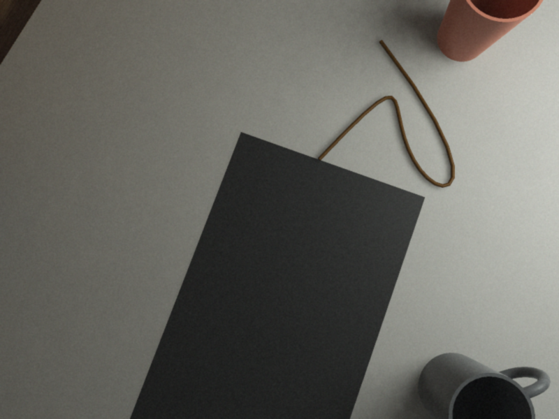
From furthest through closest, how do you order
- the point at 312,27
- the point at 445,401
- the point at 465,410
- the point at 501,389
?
the point at 312,27 → the point at 465,410 → the point at 501,389 → the point at 445,401

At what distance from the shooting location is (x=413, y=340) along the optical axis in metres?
0.51

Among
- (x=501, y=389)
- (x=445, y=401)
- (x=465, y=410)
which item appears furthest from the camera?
(x=465, y=410)

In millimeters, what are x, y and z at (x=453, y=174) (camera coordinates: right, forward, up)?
(189, 529, 38)

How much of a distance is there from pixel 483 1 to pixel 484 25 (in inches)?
3.56

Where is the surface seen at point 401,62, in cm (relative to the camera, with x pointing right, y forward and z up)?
(13.8, 55.0, 16.6)

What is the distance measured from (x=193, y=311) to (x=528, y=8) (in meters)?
0.45

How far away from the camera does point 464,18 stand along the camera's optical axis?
0.46m

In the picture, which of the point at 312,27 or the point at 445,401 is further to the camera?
the point at 312,27

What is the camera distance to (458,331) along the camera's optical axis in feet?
1.69

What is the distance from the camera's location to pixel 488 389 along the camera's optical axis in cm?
49.8

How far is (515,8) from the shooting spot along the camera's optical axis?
0.49 metres

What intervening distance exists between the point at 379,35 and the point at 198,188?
268 mm

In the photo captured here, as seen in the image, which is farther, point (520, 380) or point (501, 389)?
point (520, 380)

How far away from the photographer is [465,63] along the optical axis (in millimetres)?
548

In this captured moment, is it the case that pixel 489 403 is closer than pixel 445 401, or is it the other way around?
pixel 445 401

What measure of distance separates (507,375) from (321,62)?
0.38m

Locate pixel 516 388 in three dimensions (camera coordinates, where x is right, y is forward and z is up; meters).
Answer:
(0.203, 0.418, -0.153)

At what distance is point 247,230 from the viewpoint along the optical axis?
0.53m

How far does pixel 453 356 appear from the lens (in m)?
0.49

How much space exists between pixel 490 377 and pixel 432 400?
0.230 feet

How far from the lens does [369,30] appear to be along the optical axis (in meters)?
0.56

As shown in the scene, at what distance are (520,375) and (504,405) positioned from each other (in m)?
0.04
